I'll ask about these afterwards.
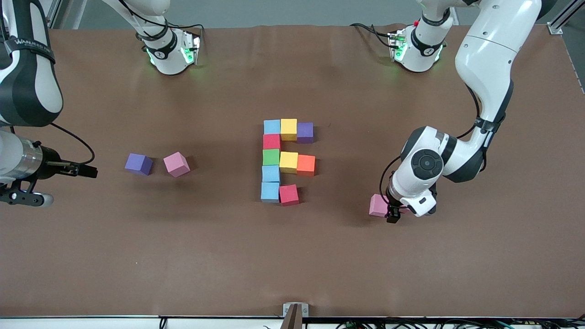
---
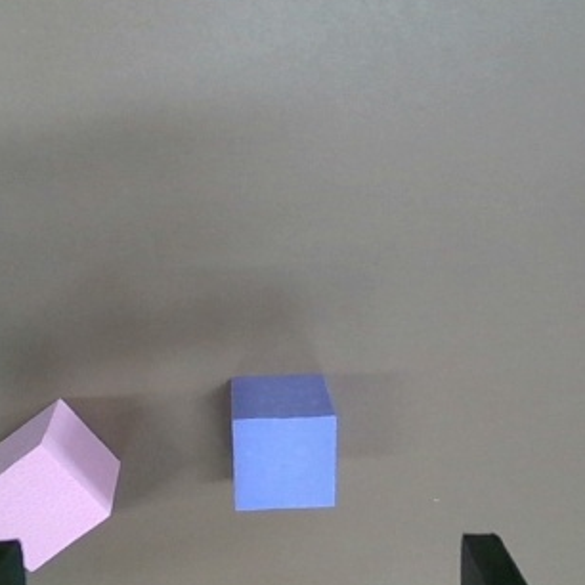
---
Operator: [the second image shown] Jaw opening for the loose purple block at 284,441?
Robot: 2.4 in.
